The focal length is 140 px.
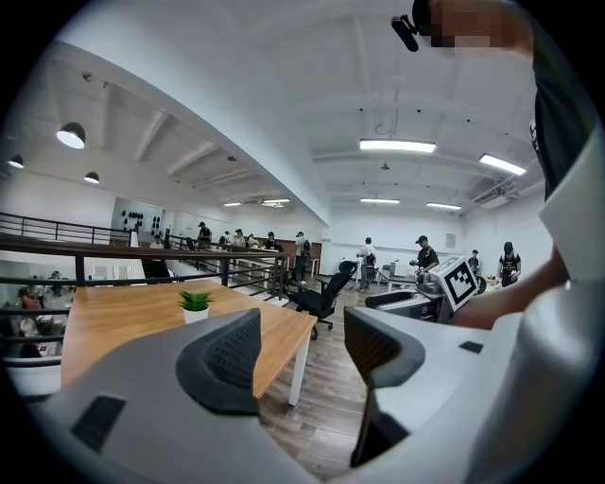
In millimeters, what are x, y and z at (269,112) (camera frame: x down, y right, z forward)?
(-1925, -506, 1683)

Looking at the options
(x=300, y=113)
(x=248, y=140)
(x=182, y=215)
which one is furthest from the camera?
(x=182, y=215)

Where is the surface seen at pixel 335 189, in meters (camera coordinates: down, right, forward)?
(-1.822, 1.119, 4.822)

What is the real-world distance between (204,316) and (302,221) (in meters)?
5.635

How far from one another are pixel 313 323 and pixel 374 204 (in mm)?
5664

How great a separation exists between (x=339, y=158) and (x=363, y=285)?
3695 mm

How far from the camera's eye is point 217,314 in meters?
0.606

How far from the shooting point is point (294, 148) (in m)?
2.525

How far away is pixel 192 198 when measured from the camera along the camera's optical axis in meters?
5.301

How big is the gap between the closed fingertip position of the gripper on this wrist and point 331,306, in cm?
179.1

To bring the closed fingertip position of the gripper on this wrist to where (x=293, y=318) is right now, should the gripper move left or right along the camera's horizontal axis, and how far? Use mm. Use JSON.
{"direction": "left", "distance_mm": 63}

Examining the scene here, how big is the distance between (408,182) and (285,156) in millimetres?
3948

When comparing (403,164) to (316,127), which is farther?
(403,164)

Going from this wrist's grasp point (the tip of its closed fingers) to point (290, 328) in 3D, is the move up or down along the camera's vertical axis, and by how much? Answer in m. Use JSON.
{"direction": "down", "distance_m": 0.363}

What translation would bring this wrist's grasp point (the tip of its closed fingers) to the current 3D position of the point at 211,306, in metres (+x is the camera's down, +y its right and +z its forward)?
(0.309, -0.513, 0.550)

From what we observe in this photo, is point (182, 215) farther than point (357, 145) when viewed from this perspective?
Yes

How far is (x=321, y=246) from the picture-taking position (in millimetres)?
5856

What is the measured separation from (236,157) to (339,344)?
2666mm

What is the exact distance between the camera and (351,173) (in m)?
3.902

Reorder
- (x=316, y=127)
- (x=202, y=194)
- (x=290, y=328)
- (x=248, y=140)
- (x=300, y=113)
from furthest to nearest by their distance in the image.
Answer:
(x=202, y=194)
(x=316, y=127)
(x=300, y=113)
(x=248, y=140)
(x=290, y=328)

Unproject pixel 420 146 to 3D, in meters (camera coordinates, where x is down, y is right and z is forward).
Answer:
(-1.429, 1.772, 1.564)

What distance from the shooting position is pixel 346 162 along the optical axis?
10.986 feet

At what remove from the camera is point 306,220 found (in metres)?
5.942

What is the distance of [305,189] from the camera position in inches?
125.20

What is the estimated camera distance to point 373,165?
10.989 ft

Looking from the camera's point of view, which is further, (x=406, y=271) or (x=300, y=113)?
(x=406, y=271)

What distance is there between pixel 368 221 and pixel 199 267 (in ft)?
20.579
